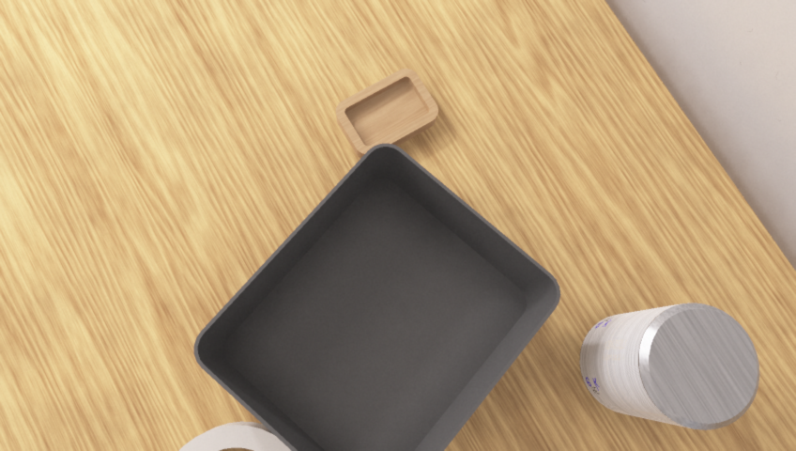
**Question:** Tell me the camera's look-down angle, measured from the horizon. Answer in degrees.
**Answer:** 77°

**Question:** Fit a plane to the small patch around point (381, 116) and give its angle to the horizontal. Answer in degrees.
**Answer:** 0°

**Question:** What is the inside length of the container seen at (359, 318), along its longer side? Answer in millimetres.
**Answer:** 185 mm

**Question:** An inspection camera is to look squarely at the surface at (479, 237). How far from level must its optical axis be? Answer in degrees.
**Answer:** 0°

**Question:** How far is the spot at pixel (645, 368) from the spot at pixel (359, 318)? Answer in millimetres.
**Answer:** 203 mm

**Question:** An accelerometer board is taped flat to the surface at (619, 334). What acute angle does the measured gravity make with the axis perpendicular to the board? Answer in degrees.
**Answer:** 90°

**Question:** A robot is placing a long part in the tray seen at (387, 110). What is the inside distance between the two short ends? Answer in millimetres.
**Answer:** 60 mm

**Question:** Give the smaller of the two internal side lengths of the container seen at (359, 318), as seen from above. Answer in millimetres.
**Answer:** 157 mm

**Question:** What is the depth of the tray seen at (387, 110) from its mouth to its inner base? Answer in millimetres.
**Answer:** 8 mm

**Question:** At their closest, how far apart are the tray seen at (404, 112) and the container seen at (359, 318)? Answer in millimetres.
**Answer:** 15 mm

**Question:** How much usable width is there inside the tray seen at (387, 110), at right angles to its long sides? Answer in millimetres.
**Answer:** 36 mm

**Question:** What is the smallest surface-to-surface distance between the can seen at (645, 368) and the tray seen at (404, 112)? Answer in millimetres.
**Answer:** 202 mm

